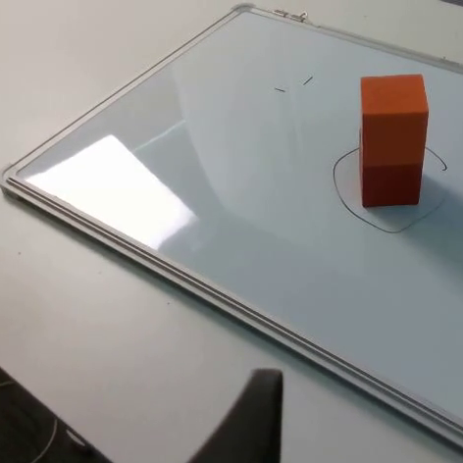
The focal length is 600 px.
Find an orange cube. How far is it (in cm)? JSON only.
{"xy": [395, 108], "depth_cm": 44.6}
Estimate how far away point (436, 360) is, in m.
0.42
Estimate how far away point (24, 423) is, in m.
1.26
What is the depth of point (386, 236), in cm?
50.0
